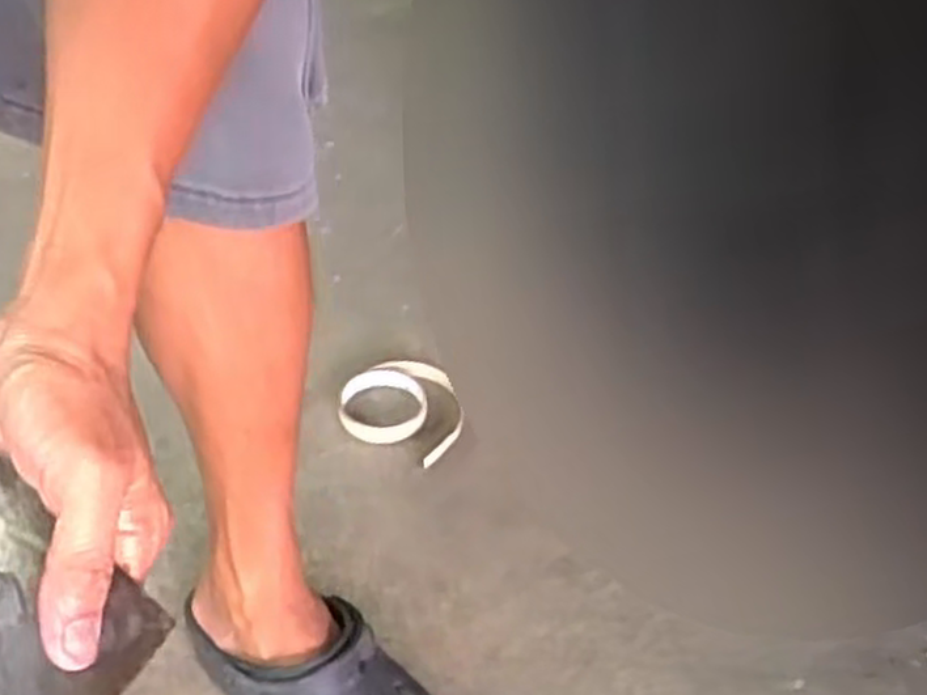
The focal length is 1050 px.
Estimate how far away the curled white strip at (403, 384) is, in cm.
97.3
